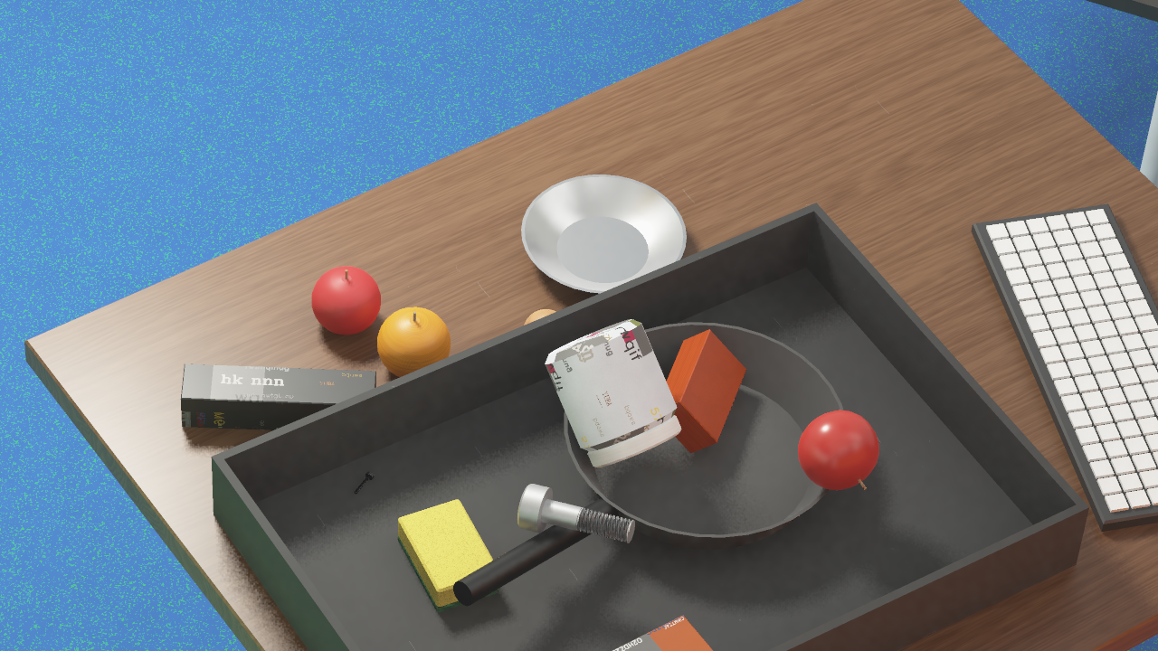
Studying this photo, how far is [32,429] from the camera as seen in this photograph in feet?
13.142

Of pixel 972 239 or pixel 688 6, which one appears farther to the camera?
pixel 688 6

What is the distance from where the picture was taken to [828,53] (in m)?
3.575

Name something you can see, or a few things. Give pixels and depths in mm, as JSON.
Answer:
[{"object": "sponge", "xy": [442, 550], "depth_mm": 3104}, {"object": "bolt", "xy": [568, 516], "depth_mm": 3070}]

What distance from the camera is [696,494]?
3190mm

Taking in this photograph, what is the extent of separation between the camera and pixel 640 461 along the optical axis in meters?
3.211

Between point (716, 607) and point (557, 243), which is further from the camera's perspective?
point (557, 243)

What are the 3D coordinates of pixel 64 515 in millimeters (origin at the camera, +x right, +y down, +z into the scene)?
(-533, 197, 3928)

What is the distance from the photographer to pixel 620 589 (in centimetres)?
312.2

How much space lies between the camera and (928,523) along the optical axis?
3186 mm

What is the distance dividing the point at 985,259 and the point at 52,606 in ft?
3.491

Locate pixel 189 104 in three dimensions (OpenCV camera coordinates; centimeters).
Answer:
(-44.7, -25.4, 434.8)

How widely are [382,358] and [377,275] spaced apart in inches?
4.97

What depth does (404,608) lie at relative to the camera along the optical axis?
309.7 cm

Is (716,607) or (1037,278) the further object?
(1037,278)

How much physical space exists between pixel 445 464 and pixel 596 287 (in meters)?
0.241

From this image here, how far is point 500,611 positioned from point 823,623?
26.5 centimetres

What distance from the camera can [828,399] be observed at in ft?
10.573
